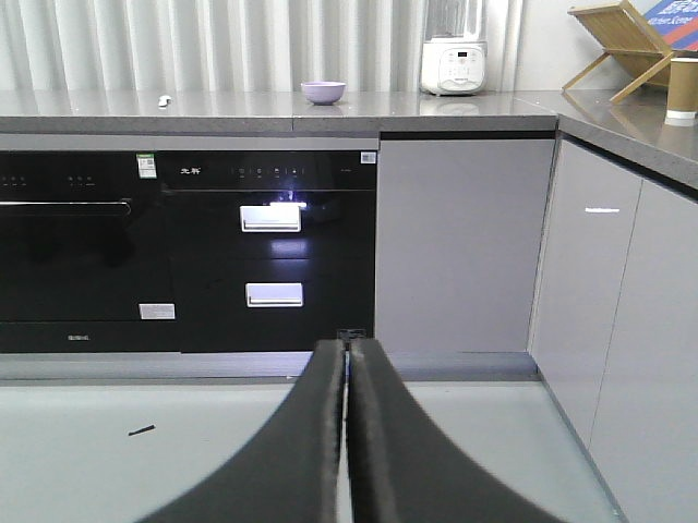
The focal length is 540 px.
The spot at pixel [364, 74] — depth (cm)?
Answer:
197.4 cm
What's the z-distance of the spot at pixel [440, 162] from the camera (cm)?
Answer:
143.1 cm
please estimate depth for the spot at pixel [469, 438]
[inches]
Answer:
57.0 in
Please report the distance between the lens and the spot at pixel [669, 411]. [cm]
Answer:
94.2 cm
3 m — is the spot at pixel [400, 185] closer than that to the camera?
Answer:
yes
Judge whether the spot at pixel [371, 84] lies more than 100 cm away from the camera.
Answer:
yes
